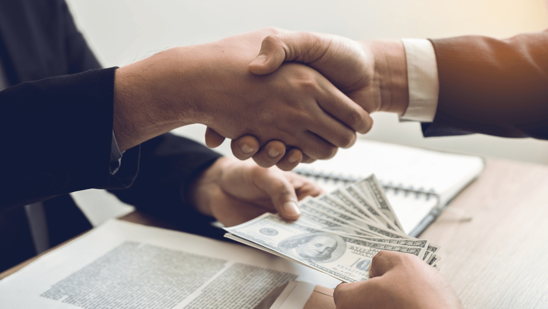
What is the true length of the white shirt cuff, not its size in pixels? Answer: approx. 7.7 centimeters
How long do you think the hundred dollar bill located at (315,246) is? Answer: approx. 14.1 centimeters
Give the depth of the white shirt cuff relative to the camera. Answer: approx. 42.7 centimeters
